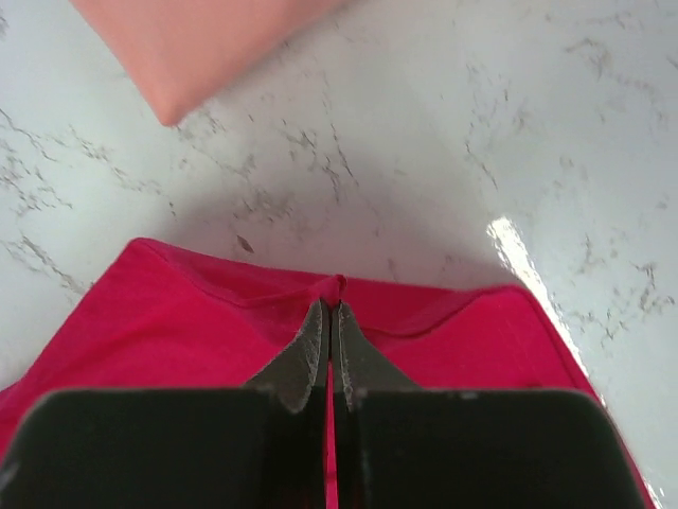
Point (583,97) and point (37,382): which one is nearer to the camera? point (583,97)
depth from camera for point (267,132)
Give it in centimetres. 24.0 cm
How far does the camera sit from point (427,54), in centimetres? 20.8 cm
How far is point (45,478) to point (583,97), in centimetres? 23.1 cm
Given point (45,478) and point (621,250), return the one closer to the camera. point (45,478)
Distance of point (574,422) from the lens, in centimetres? 3.2 cm
